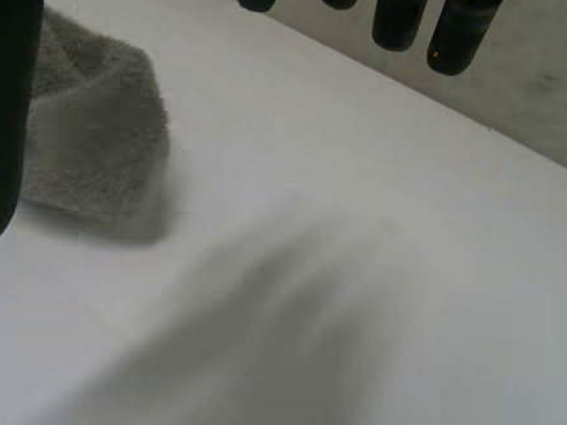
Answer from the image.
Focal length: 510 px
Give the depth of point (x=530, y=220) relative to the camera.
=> About 20.0 in.
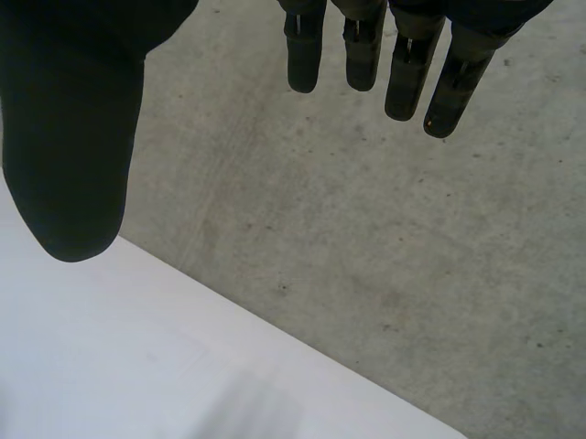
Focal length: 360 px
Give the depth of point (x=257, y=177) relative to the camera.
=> About 27.0 in.
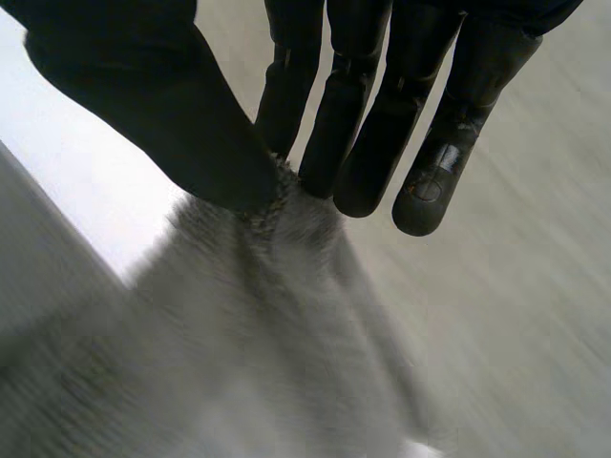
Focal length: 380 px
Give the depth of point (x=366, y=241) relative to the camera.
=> About 23.9 in.
